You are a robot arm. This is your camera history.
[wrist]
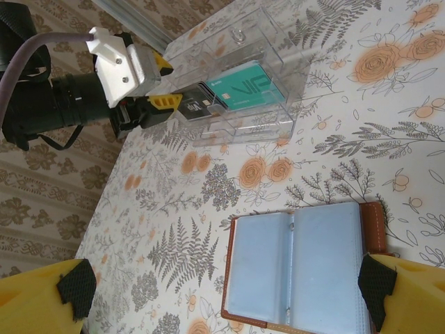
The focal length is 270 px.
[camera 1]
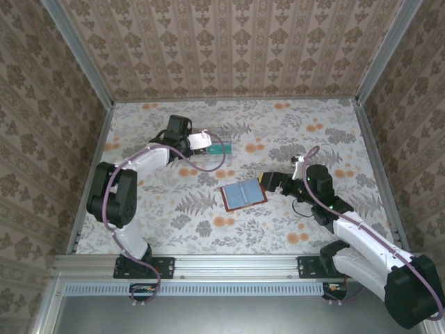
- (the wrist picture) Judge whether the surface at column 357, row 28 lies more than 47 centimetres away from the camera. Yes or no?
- no
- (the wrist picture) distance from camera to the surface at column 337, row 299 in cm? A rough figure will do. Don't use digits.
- nineteen centimetres
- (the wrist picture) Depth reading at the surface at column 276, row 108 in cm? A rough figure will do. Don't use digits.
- thirty-three centimetres
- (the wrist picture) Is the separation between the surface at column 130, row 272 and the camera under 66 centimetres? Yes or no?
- yes
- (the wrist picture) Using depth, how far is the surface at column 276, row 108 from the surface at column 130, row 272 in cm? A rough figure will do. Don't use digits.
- thirty-five centimetres
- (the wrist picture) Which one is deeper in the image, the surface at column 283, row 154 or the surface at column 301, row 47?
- the surface at column 301, row 47
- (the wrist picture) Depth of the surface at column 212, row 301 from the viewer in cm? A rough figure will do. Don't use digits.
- thirty centimetres
